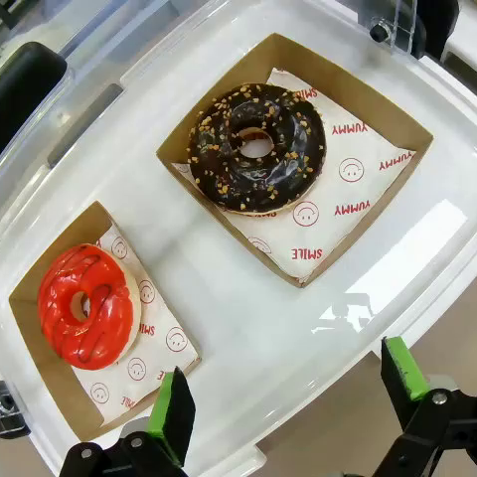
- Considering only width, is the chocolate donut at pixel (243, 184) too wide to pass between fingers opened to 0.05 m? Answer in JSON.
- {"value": true}
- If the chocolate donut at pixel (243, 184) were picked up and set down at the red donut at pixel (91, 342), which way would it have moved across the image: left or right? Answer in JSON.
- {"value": "left"}
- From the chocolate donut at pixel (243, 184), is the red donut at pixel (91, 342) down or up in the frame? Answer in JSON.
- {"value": "down"}
